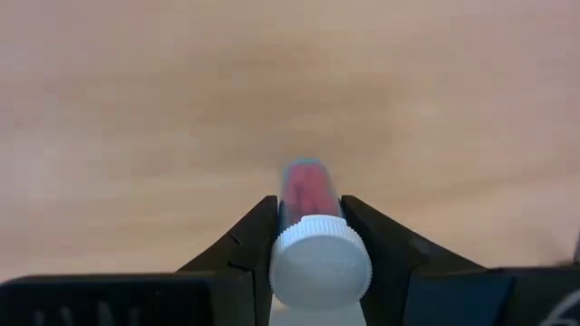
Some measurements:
### Need depth of the point at 278,185 from the camera.
About 13.9 centimeters.

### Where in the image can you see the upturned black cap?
I can't see the upturned black cap here.

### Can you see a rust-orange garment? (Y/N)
N.

### The point at 536,236 further away than the white cap near 319,263? (Y/N)
Y.

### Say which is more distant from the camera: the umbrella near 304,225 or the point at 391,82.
I can't spot any umbrella.

